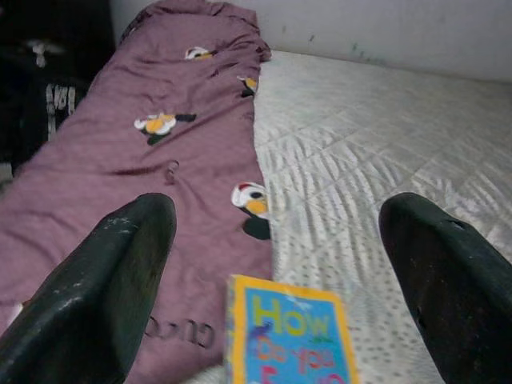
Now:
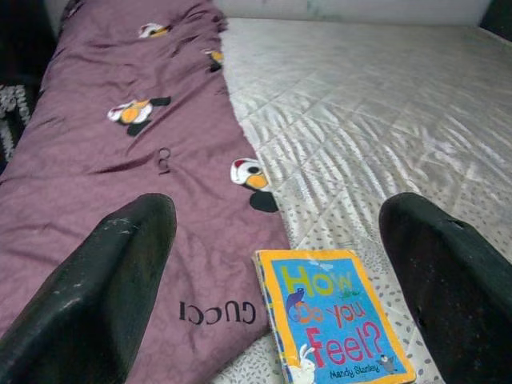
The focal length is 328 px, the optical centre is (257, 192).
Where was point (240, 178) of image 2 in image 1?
[240, 200]
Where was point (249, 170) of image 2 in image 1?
[251, 194]
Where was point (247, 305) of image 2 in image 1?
[207, 327]
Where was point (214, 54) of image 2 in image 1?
[248, 80]
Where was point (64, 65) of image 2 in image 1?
[111, 74]
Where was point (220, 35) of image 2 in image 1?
[261, 65]
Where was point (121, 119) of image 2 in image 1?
[145, 129]
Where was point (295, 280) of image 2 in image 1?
[265, 312]
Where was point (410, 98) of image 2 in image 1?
[440, 148]
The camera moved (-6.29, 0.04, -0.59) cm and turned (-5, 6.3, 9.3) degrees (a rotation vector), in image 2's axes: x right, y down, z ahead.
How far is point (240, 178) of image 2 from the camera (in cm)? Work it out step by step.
In image 1: (240, 200)
Lens distortion: small
With the camera's turn undone = (240, 200) rotated by (5, -6.3, -9.3) degrees = (203, 177)
Shift in x = 203 − 240 = -37 px
Pixels from centre = 203 − 257 = -54 px
Depth = (focal length × move right − pixels from centre × move ahead) ÷ shift = (328 × (-6.29) − (-54) × (-0.59)) ÷ (-37) = (-2063.12 − 31.86) ÷ (-37) = -2094.98 ÷ (-37) = 56.6 cm
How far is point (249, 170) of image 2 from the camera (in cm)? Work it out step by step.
In image 1: (251, 194)
Lens distortion: small
With the camera's turn undone = (251, 194) rotated by (5, -6.3, -9.3) degrees = (213, 169)
Shift in x = 213 − 249 = -36 px
Pixels from centre = 213 − 257 = -44 px
Depth = (focal length × move right − pixels from centre × move ahead) ÷ shift = (328 × (-6.29) − (-44) × (-0.59)) ÷ (-36) = (-2063.12 − 25.96) ÷ (-36) = -2089.08 ÷ (-36) = 58.0 cm
